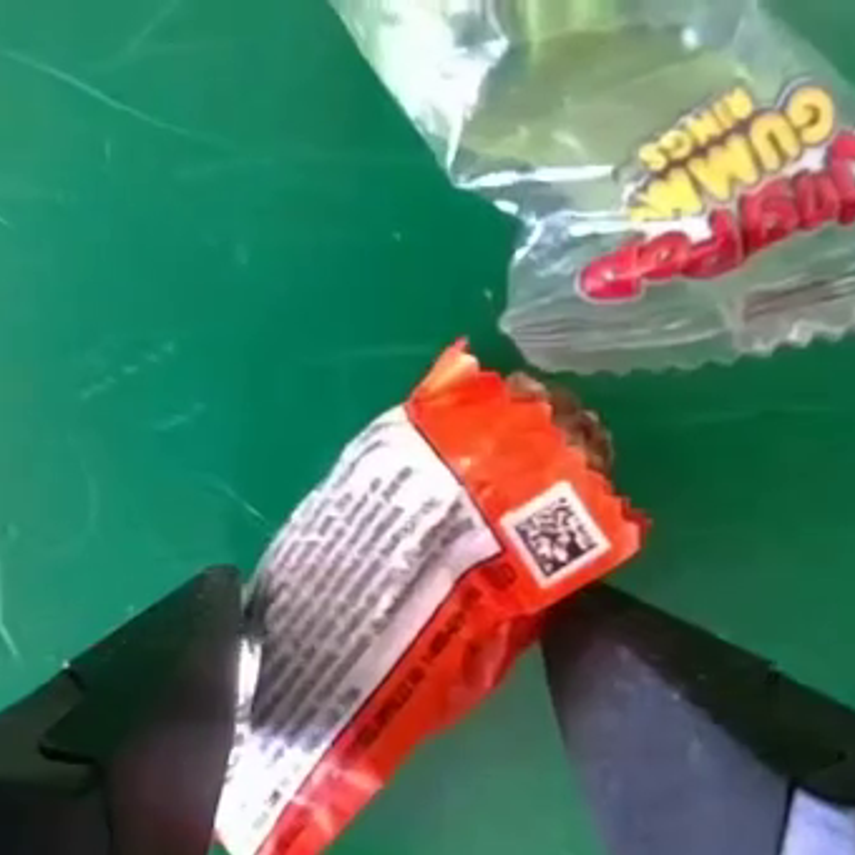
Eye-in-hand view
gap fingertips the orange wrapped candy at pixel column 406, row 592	0.8 inches
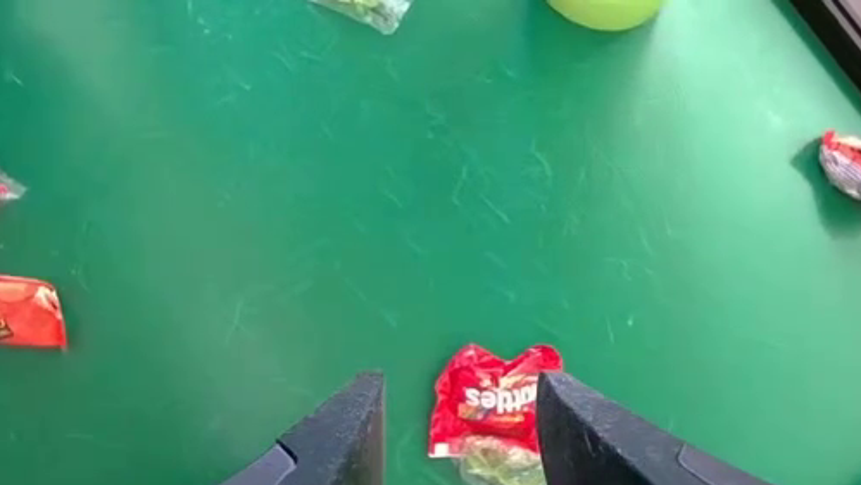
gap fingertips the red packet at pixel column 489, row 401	9.0 inches
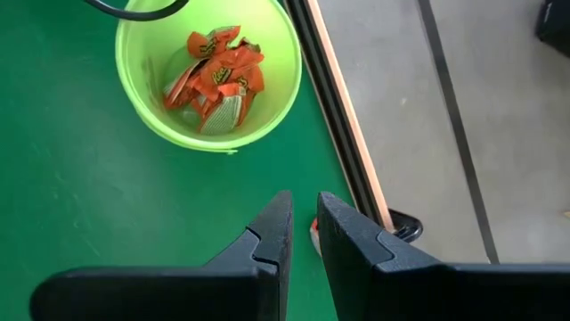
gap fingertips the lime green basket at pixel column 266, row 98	8.5 inches
